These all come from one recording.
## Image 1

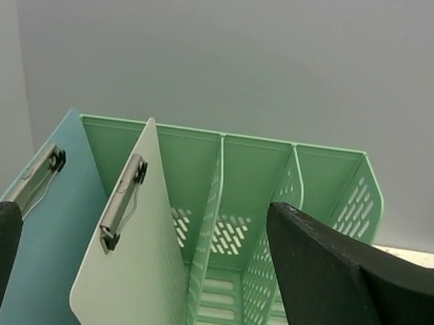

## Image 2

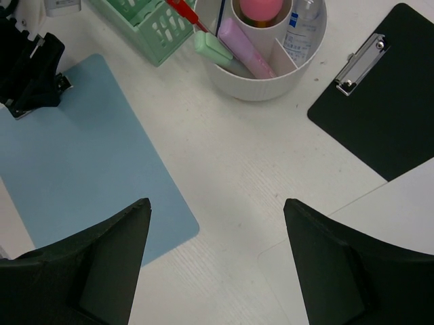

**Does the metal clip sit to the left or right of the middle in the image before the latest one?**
Left

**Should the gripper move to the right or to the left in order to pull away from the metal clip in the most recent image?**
Left

